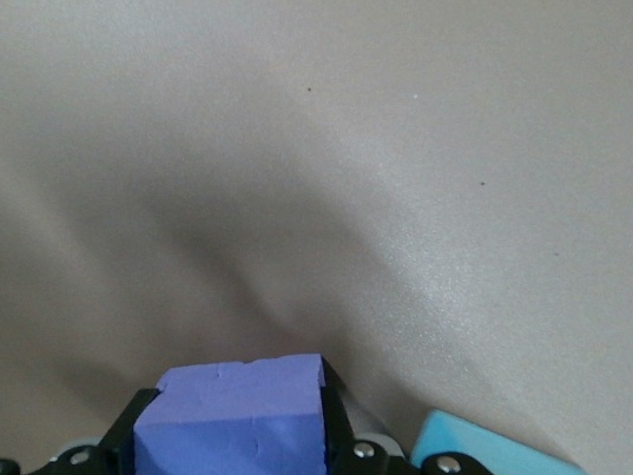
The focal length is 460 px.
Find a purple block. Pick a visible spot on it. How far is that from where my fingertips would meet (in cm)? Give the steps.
Where the fingertips would meet: at (238, 407), depth ≈ 16.4 cm
Purple block: at (230, 440), depth ≈ 12.2 cm
Ahead = object depth - fingertip depth = 12.2 - 16.4 = -4.2 cm
Right of the fingertips ≈ 0.1 cm
Down from the fingertips ≈ -0.6 cm
Total distance = √(ahead² + right² + down²) = √((-4.2)² + 0.1² + (-0.6)²) = 4.2 cm
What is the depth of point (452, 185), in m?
0.167
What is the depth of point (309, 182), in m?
0.172
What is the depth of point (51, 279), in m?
0.181
